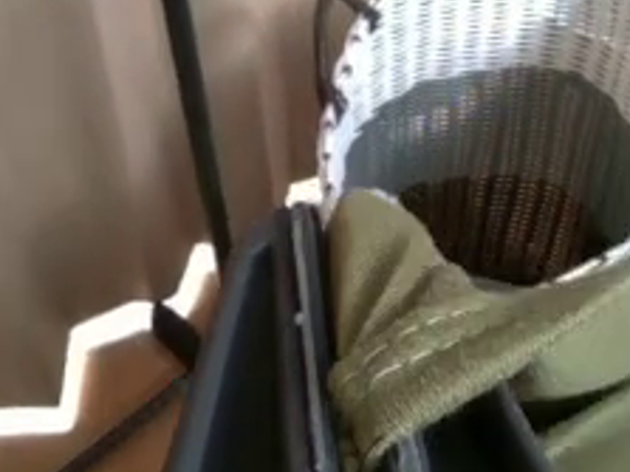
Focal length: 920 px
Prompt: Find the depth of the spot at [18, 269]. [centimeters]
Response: 101.3 cm

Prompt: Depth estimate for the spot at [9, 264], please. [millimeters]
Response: 995 mm

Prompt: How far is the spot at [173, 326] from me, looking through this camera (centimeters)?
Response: 122.3 cm

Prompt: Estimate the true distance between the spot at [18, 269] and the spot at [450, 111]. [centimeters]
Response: 53.7 cm

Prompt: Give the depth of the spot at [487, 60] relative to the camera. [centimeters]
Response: 109.5 cm

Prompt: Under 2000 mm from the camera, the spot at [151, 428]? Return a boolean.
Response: true

